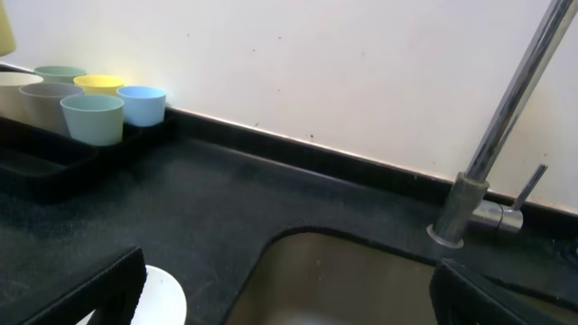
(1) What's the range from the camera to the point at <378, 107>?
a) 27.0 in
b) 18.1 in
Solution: b)
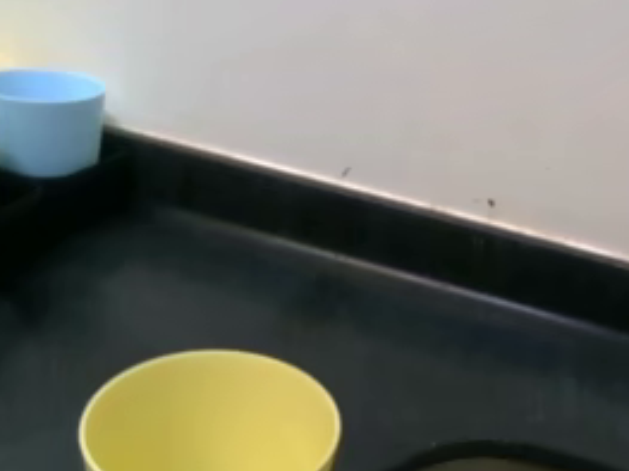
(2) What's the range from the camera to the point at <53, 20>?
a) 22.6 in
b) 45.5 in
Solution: a)
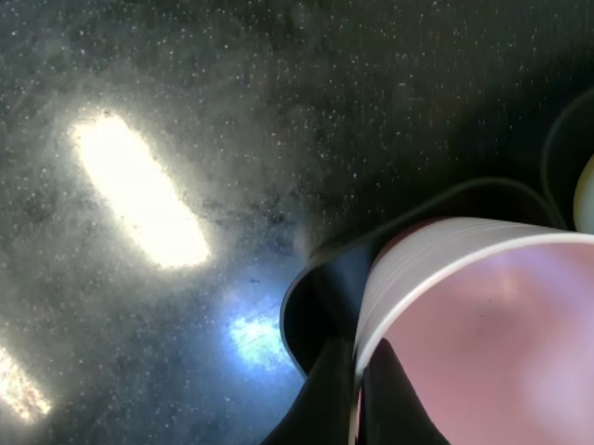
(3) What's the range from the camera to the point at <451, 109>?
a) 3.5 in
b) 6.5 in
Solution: b)
